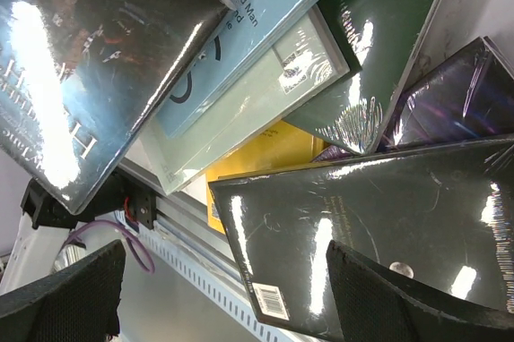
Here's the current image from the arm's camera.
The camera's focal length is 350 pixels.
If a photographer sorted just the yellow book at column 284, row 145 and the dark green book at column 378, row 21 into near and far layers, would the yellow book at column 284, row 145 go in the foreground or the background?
the background
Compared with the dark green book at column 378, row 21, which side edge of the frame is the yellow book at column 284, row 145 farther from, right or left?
right
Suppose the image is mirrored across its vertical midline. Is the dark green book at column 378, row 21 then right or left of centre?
left
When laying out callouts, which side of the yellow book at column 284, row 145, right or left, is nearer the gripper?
left
